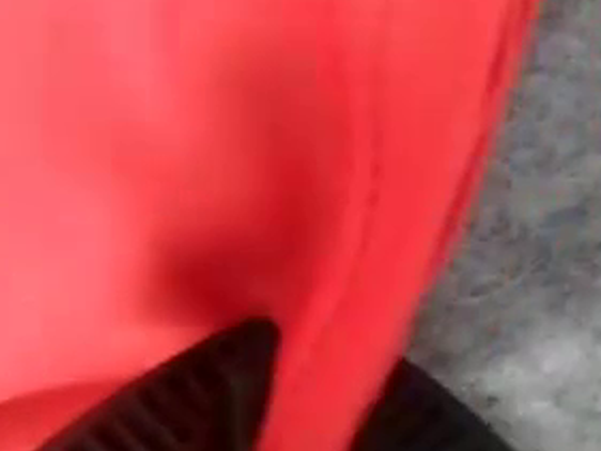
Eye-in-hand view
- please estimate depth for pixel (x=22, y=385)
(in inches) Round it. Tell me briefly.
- Looking through the camera, pixel (x=22, y=385) is about 5 in away.
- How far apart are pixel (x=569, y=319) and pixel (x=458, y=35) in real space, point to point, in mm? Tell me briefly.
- The estimated distance from pixel (x=458, y=35) to pixel (x=569, y=319) is 37 mm.
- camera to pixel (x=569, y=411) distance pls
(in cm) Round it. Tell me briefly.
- Seen from the camera, pixel (x=569, y=411) lies at a depth of 12 cm.
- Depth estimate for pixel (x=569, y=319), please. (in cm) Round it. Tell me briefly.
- The distance from the camera to pixel (x=569, y=319) is 11 cm.
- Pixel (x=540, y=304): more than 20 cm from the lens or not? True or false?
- false
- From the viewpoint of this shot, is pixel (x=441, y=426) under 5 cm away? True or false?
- false
